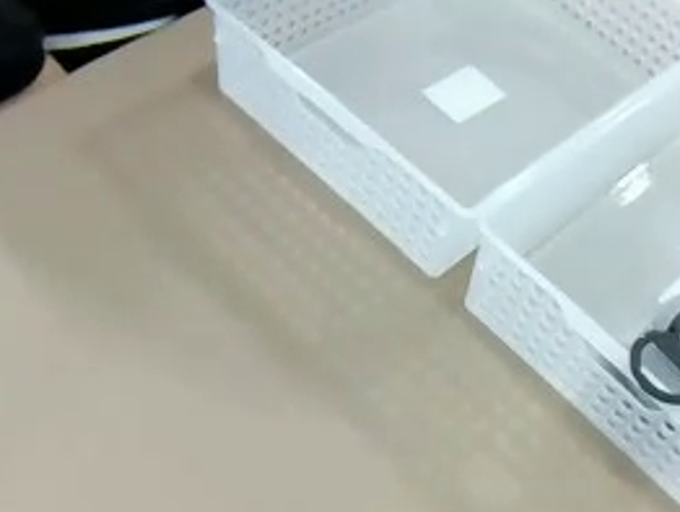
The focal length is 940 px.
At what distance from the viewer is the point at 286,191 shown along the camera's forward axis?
0.564 metres

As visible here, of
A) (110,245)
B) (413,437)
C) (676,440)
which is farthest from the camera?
(110,245)

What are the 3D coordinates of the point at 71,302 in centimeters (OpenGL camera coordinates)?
(-14.6, -2.3, -49.6)

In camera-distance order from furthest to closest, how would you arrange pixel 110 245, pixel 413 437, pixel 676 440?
pixel 110 245 > pixel 413 437 > pixel 676 440

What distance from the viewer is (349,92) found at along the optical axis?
0.619 metres

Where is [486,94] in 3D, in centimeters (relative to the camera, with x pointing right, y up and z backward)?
(10.0, 11.3, -64.2)

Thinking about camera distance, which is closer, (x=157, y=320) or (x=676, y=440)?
(x=676, y=440)

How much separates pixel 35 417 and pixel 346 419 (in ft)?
0.526

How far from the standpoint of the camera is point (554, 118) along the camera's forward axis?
0.640m

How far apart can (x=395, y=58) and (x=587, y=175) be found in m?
0.167

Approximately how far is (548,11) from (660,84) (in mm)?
159

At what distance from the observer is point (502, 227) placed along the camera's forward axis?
0.500m

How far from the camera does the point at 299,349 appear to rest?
1.646 feet

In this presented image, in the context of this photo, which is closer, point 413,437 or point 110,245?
point 413,437

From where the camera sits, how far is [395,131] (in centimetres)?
60.6

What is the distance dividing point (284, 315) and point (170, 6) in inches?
13.91

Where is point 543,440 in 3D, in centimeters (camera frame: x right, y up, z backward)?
(11.0, -9.8, -49.1)

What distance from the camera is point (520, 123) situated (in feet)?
2.067

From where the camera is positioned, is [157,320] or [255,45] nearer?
[157,320]

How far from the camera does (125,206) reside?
1.771ft

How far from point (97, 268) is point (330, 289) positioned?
0.131 meters

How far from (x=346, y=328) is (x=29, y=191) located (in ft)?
0.669

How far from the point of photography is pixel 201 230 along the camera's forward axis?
537 millimetres
